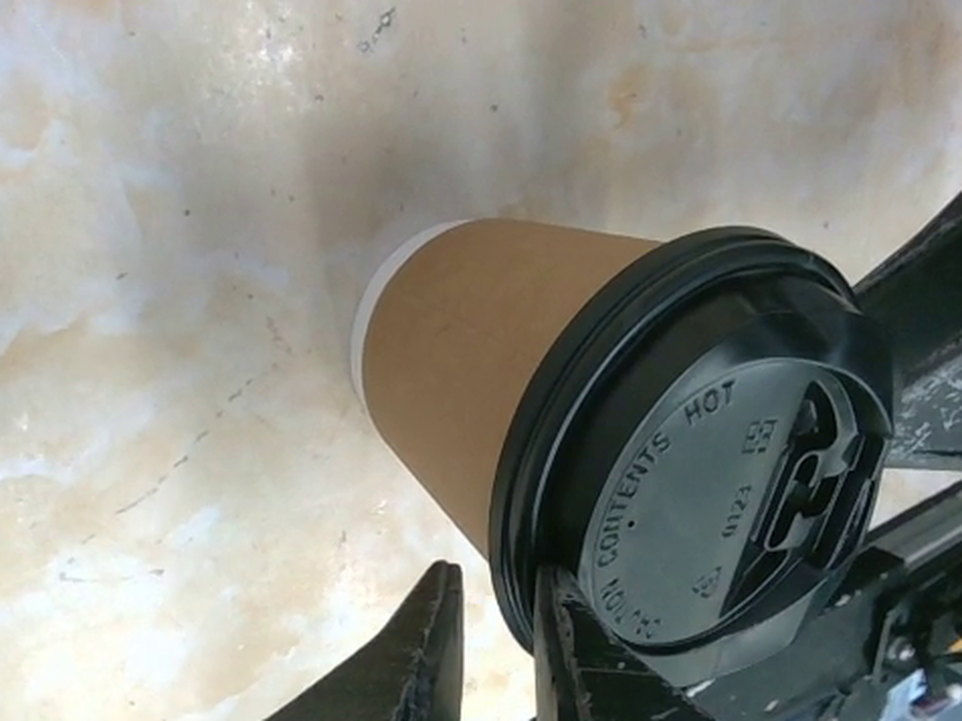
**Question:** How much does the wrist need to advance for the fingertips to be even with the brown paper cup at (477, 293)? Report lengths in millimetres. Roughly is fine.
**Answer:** 54 millimeters.

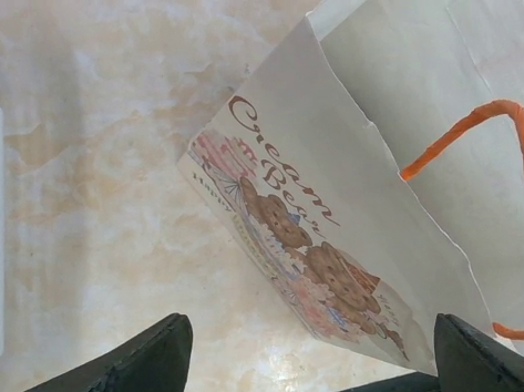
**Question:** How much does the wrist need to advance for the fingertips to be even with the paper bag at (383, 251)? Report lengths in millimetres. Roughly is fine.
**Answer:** 75 millimeters.

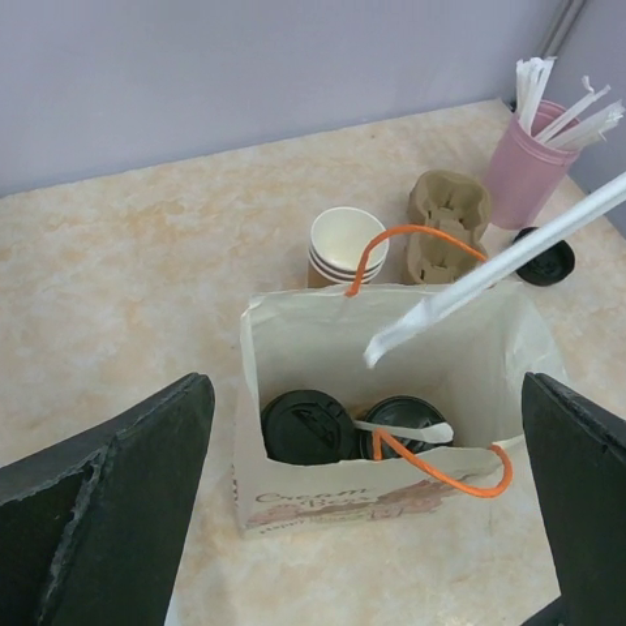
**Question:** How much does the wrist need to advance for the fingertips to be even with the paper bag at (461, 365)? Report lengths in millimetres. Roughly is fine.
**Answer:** 211 millimeters.

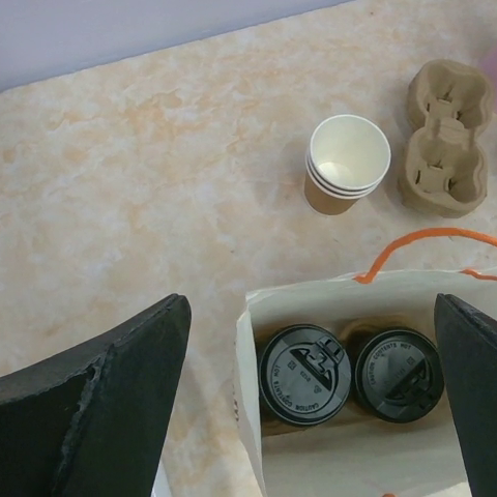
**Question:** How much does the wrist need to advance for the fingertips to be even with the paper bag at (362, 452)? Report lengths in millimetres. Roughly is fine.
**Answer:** 27 millimeters.

